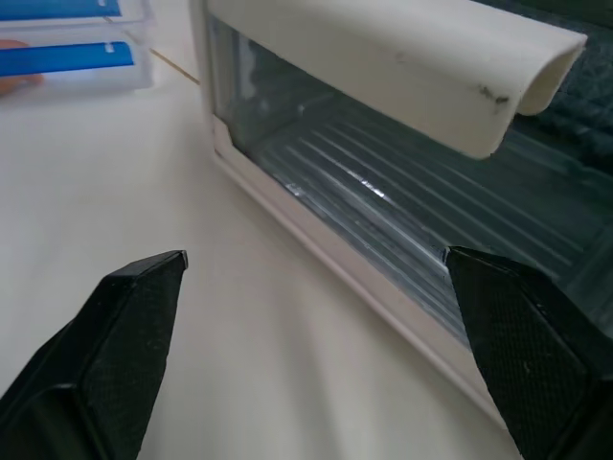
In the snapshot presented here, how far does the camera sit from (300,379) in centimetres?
19.0

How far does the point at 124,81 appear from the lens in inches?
15.73

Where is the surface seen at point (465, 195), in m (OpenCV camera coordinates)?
(0.111, -0.022, 0.253)

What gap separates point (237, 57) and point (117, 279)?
195 millimetres

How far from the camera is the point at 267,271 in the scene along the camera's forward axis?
23.7 cm

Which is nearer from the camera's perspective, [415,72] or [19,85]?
[415,72]

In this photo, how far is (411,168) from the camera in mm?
273

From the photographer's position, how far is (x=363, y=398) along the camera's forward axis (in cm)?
18.4

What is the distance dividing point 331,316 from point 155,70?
1.178 feet

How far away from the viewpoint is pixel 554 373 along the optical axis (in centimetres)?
6.1

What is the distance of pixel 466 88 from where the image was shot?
0.088 meters

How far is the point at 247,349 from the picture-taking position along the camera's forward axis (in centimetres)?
20.1

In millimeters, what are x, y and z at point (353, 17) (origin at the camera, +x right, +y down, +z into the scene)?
(14, -57, 102)

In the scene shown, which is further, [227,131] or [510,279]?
[227,131]

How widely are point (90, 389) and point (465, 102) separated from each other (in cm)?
9.6

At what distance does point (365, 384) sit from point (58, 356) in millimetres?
160

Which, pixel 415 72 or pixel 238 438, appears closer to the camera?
pixel 415 72
